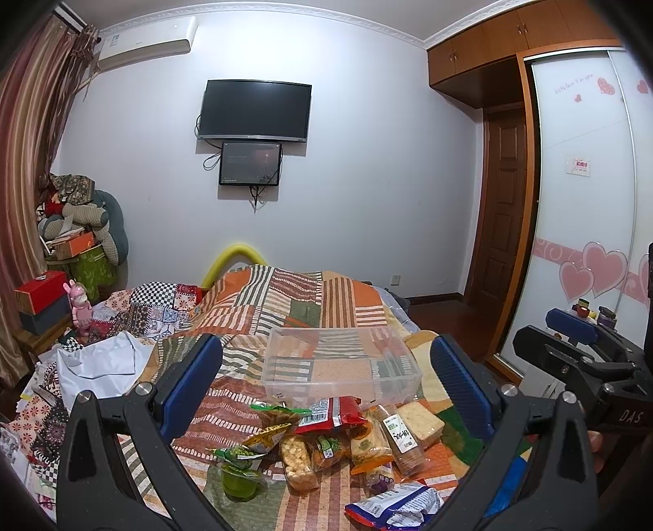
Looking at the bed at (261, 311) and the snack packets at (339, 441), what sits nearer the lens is the snack packets.
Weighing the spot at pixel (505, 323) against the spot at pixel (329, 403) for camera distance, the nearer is the spot at pixel (329, 403).
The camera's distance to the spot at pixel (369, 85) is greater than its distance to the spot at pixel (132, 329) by 77.5 cm.
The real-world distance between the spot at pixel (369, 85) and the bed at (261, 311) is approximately 182.0 cm.
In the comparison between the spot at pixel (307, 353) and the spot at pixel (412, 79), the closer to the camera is the spot at pixel (307, 353).
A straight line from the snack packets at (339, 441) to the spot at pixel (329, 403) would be 8.1 cm long.
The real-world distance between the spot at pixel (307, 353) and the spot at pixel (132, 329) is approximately 83.8 cm.
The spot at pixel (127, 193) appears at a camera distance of 129.1 cm.
